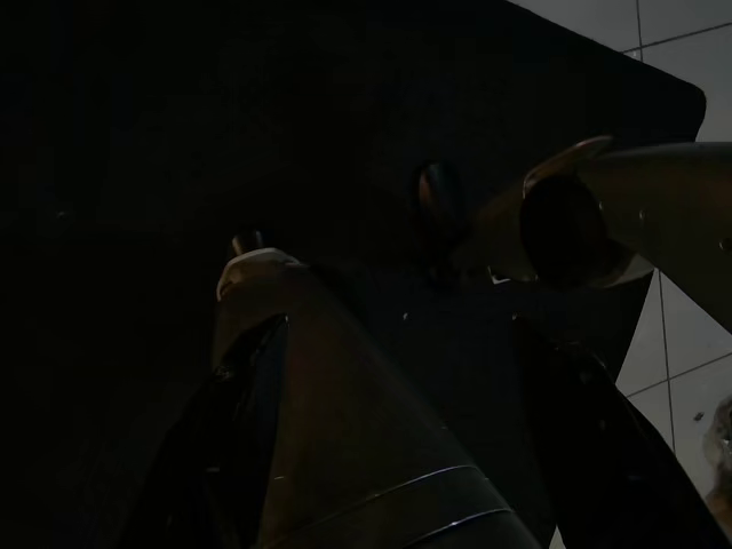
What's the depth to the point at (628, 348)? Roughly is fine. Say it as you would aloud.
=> seven hundred seventy-five millimetres
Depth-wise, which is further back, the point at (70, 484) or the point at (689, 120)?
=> the point at (689, 120)
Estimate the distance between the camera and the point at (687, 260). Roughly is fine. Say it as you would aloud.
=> two hundred fifteen millimetres
